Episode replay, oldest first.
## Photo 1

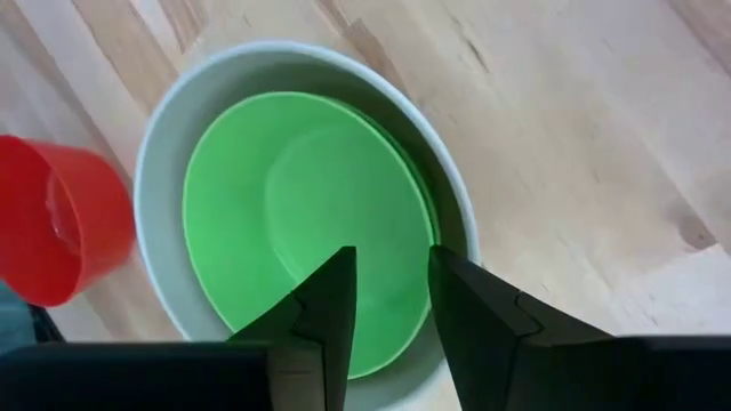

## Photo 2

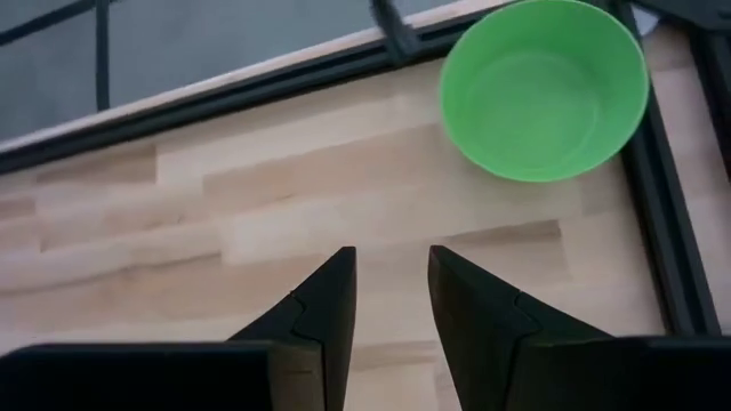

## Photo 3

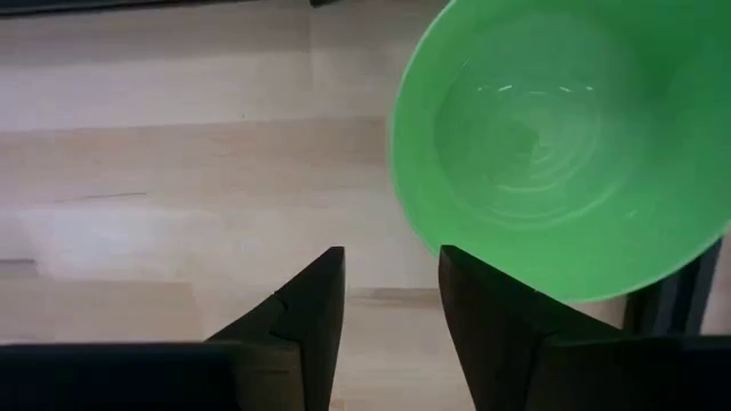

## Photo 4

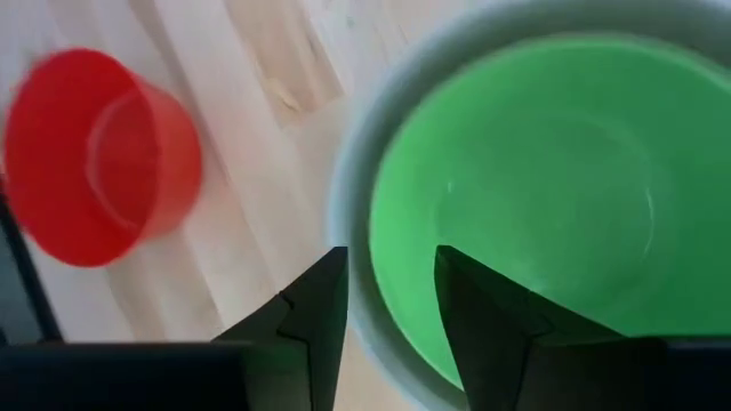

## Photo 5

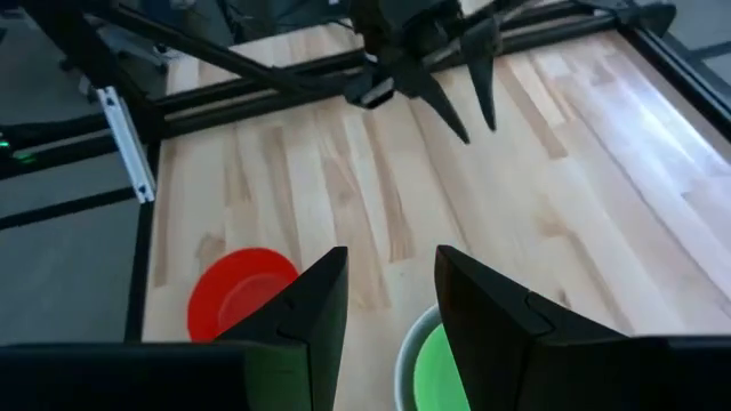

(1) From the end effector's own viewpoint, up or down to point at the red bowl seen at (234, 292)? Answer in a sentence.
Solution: In image space, the end effector points at the red bowl seen at (234, 292) after moving down.
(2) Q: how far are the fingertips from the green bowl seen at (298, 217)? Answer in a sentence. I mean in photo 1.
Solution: The Euclidean distance from the gripper fingertips to the green bowl seen at (298, 217) is 95 mm.
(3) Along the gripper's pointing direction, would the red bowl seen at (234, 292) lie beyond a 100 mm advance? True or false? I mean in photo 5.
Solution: true
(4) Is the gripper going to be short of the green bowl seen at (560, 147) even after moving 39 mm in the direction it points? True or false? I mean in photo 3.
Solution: true
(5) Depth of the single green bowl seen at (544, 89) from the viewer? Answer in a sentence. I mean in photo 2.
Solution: The camera is separated from the single green bowl seen at (544, 89) by 273 mm.
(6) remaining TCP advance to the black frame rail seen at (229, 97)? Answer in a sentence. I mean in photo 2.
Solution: Counting only the direction the gripper points, the black frame rail seen at (229, 97) is ahead of the jaw tips by 264 mm.
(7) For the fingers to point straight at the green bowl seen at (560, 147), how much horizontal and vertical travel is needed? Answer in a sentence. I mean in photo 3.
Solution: Lining the jaws up with the green bowl seen at (560, 147) requires a translation of 76 mm to the right and 22 mm up.
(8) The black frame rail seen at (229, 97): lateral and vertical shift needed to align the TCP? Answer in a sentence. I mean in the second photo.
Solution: Aligning the claw with the black frame rail seen at (229, 97) in the gripper's frame takes 138 mm to the left and 28 mm up.
